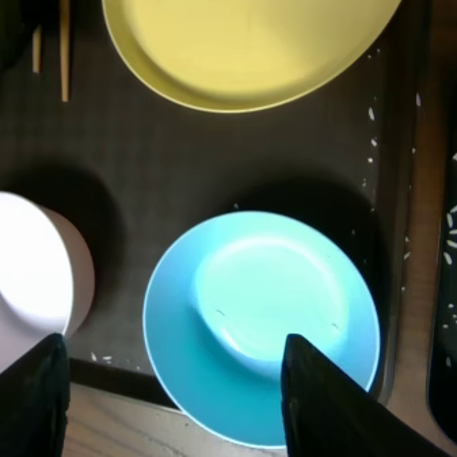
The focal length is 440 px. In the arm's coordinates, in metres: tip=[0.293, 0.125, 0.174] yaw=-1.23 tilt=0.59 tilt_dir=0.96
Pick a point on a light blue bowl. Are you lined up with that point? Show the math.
Light blue bowl: pixel (256, 281)
Spot straight below the gripper: (279, 282)
Offset right in the image ≈ -0.014 m
Offset up in the image ≈ 0.001 m
Image right, in the arm's axes = (cos(yaw), sin(yaw)) = (cos(-1.23), sin(-1.23)) = (0.334, -0.942)
Image up, in the arm's axes = (-sin(yaw), cos(yaw)) = (0.942, 0.334)
Move = offset right × image right + offset up × image up = -0.014 × (0.334, -0.942) + 0.001 × (0.942, 0.334) = (-0.004, 0.014) m
Target = tip + move = (0.293, 0.125) + (-0.004, 0.014) = (0.289, 0.139) m
Length of the move = √((-0.004)² + 0.014²) = 0.015 m
Lined up (within 0.02 m)? 0.015 < 0.02, so yes
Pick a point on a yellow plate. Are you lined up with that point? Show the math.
Yellow plate: pixel (235, 37)
Spot straight below the gripper: (279, 282)
Offset right in the image ≈ -0.027 m
Offset up in the image ≈ 0.151 m
Image right, in the arm's axes = (cos(yaw), sin(yaw)) = (cos(-1.23), sin(-1.23)) = (0.334, -0.942)
Image up, in the arm's axes = (-sin(yaw), cos(yaw)) = (0.942, 0.334)
Move = offset right × image right + offset up × image up = -0.027 × (0.334, -0.942) + 0.151 × (0.942, 0.334) = (0.133, 0.076) m
Target = tip + move = (0.293, 0.125) + (0.133, 0.076) = (0.426, 0.201) m
Length of the move = √(0.133² + 0.076²) = 0.153 m
Lined up (within 0.02 m)? 0.153 ≥ 0.02, so no
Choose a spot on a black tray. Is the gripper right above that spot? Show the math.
Black tray: pixel (138, 164)
Spot straight below the gripper: (279, 282)
Offset right in the image ≈ -0.093 m
Offset up in the image ≈ 0.075 m
Image right, in the arm's axes = (cos(yaw), sin(yaw)) = (cos(-1.23), sin(-1.23)) = (0.334, -0.942)
Image up, in the arm's axes = (-sin(yaw), cos(yaw)) = (0.942, 0.334)
Move = offset right × image right + offset up × image up = -0.093 × (0.334, -0.942) + 0.075 × (0.942, 0.334) = (0.040, 0.113) m
Target = tip + move = (0.293, 0.125) + (0.040, 0.113) = (0.333, 0.238) m
Length of the move = √(0.040² + 0.113²) = 0.120 m
Lined up (within 0.02 m)? 0.120 ≥ 0.02, so no
